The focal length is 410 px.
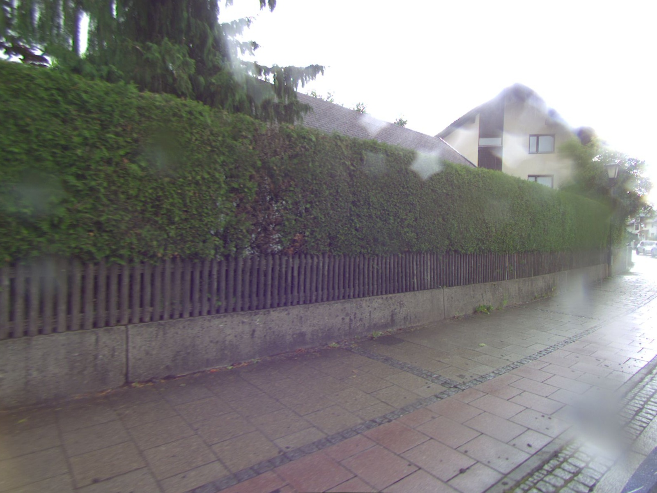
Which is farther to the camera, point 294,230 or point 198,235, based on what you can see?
point 294,230

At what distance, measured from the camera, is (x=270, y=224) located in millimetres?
4722

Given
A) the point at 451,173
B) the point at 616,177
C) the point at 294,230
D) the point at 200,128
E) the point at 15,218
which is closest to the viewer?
the point at 15,218

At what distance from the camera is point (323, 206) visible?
194 inches

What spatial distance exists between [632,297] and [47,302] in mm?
11294

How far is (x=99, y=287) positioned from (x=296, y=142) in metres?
2.46

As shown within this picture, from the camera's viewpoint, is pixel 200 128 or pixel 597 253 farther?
pixel 597 253

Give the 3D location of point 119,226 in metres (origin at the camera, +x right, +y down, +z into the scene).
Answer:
(-1.76, -0.17, 3.52)

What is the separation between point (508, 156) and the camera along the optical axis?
30.2m

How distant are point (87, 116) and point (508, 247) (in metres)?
7.36

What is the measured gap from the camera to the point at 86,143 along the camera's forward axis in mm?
3354

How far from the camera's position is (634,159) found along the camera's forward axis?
15744 mm

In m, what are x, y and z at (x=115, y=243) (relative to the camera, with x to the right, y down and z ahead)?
(-1.81, -0.03, 3.54)

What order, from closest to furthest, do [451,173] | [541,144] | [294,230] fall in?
[294,230]
[451,173]
[541,144]

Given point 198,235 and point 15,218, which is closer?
point 15,218

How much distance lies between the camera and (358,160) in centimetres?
534

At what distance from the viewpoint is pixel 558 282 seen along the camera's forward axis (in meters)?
10.2

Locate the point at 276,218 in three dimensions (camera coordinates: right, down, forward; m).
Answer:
(-0.57, -0.29, 4.53)

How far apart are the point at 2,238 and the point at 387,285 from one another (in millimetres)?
4251

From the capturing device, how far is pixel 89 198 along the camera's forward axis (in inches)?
133

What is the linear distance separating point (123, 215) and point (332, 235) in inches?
94.3

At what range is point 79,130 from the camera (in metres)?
3.30

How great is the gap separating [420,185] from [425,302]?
1735mm
